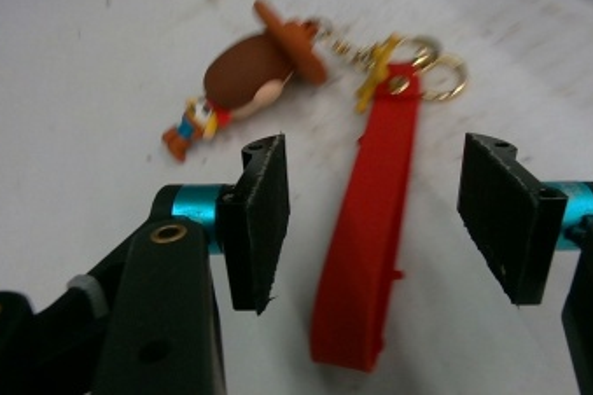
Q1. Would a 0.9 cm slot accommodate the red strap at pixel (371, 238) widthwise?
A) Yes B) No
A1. B

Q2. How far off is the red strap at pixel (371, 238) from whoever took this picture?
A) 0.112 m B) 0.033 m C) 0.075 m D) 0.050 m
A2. A

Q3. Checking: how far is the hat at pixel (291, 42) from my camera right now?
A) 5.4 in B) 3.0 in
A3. A

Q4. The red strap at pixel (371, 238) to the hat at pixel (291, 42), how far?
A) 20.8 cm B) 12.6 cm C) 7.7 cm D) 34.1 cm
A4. C

